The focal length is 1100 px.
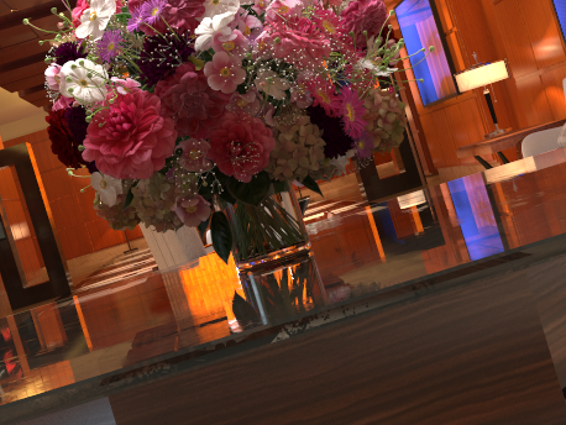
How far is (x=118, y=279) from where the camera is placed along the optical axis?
55.3 feet

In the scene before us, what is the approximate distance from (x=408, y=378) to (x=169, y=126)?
0.60 m

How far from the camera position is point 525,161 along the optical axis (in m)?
2.67

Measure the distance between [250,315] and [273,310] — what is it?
0.11 ft

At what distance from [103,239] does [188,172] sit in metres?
27.2

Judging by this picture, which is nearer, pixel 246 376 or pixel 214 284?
pixel 246 376

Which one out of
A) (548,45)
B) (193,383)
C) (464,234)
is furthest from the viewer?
(548,45)

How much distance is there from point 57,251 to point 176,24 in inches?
624

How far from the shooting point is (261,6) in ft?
5.87

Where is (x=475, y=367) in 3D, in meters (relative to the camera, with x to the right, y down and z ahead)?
(0.23, 0.18, 1.32)

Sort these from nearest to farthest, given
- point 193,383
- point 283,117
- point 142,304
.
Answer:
point 193,383, point 283,117, point 142,304

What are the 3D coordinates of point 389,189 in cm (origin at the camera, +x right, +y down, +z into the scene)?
(169, -37, 1756)

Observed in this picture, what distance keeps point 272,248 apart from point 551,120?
29.4 feet

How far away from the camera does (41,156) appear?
28.5m

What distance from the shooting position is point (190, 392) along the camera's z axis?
1298mm

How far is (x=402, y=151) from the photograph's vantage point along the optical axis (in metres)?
17.6

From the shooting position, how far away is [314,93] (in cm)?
179

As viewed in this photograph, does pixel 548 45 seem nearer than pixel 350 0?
No

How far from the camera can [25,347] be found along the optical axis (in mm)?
1712

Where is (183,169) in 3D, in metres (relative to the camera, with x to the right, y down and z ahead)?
(-0.16, -0.07, 1.76)

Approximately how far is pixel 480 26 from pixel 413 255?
11.7 metres

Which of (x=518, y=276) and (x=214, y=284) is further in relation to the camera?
(x=214, y=284)

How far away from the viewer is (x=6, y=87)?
635 inches
